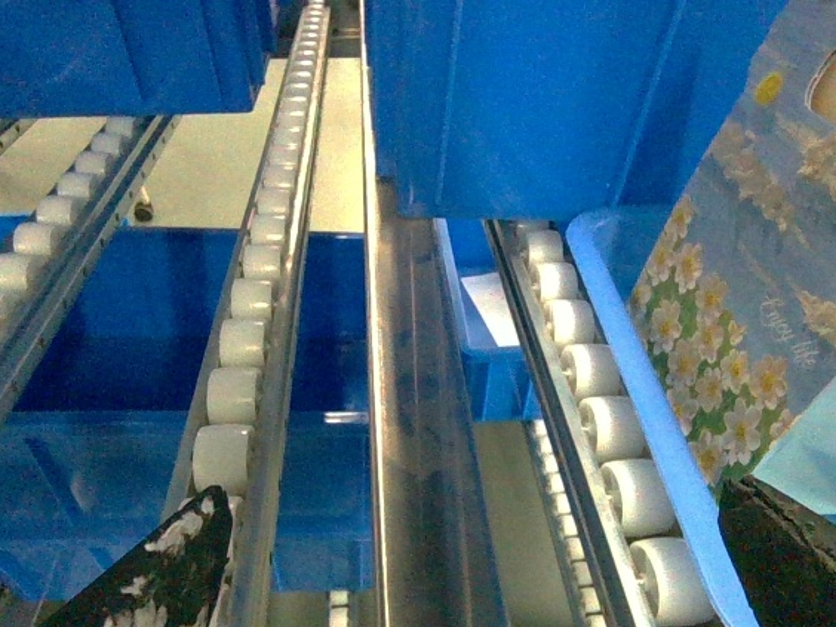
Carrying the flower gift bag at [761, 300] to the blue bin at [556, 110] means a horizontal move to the left in the frame.
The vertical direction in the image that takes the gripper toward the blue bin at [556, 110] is up.
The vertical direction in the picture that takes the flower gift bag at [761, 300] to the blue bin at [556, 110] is up.
